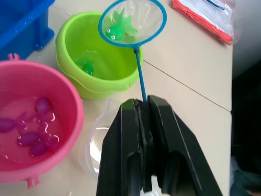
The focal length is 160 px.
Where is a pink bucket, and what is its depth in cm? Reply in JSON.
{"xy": [36, 122], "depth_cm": 20.4}
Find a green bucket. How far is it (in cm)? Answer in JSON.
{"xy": [98, 61], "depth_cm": 27.1}
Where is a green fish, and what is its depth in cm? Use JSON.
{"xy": [118, 29], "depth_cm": 18.4}
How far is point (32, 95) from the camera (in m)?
0.21
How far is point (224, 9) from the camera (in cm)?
54.8
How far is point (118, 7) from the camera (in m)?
0.19
